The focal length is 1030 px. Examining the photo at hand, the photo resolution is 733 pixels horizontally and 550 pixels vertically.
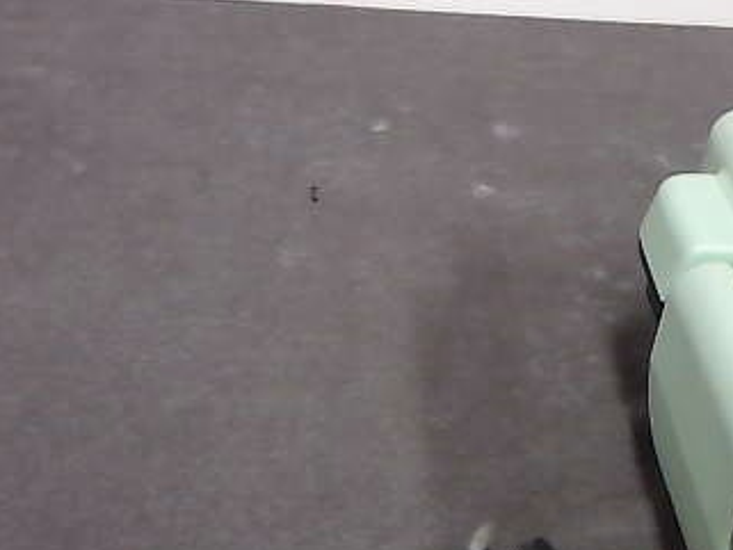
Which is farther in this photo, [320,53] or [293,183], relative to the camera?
[320,53]

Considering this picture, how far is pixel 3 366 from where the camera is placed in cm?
35.2

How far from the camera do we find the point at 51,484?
303mm

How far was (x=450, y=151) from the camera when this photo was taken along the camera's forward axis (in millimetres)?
508

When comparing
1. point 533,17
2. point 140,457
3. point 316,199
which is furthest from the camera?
point 533,17

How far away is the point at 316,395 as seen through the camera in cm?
33.9

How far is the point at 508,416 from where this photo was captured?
0.329 metres

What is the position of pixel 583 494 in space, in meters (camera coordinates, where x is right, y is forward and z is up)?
(0.063, 0.298, -0.065)

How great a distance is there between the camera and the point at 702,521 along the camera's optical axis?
0.783 feet

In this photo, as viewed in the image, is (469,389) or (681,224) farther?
(469,389)

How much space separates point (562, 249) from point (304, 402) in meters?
0.144

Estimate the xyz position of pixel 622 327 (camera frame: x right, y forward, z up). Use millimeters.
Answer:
(94, 373, -19)

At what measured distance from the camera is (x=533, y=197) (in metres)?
0.467

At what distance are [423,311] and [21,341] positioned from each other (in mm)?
136

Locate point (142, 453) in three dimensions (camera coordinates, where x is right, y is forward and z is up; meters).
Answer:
(-0.065, 0.315, -0.053)

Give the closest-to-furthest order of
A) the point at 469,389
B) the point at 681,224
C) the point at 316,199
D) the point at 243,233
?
the point at 681,224 < the point at 469,389 < the point at 243,233 < the point at 316,199

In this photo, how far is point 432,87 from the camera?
22.95 inches

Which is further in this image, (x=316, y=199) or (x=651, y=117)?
(x=651, y=117)

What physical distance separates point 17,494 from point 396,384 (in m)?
0.117

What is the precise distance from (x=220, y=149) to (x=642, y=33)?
321 mm

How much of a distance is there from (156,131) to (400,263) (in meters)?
0.166

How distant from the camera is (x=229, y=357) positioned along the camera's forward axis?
1.171 feet

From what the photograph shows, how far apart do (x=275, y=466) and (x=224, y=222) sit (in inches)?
6.12
